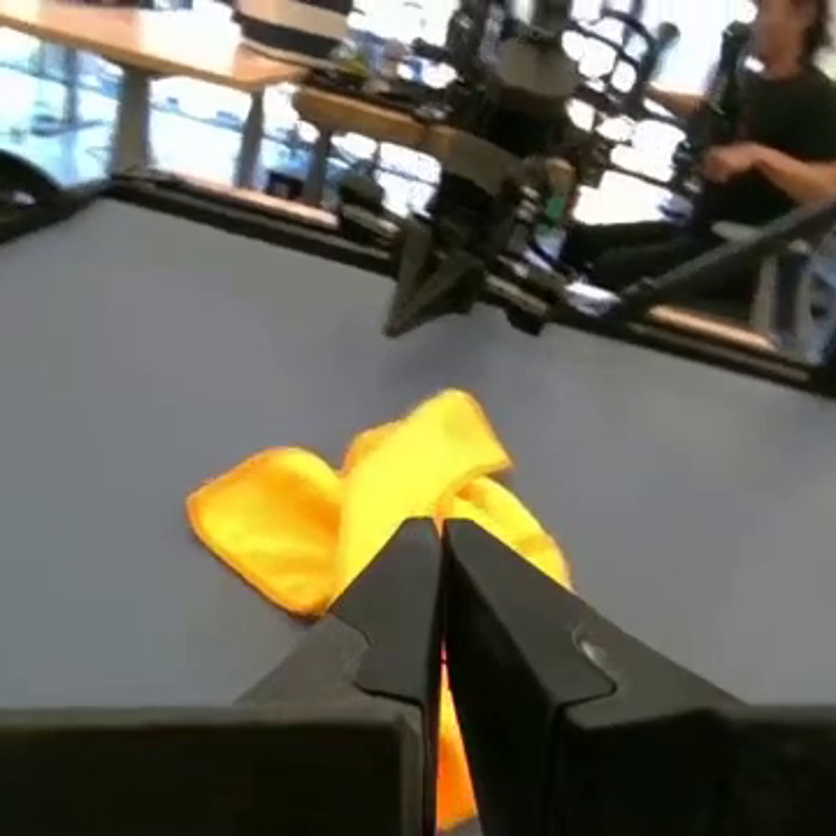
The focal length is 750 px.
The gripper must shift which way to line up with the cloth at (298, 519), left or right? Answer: The cloth at (298, 519)? left.
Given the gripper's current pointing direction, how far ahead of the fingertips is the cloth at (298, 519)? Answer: Still 223mm.
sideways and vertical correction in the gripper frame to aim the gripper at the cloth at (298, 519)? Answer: It's 44mm left and 108mm down in the gripper's frame.
